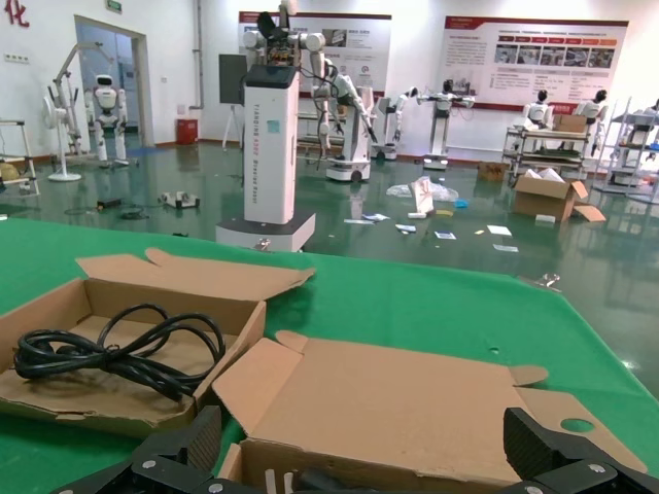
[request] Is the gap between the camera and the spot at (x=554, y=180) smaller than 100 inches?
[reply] No.
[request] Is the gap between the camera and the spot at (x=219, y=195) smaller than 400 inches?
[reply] Yes.
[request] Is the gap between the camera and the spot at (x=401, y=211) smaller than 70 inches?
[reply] No.
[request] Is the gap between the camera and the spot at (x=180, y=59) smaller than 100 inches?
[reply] No.
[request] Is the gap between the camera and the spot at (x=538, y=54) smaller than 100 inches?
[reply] No.
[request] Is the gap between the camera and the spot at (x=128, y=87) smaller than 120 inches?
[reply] No.
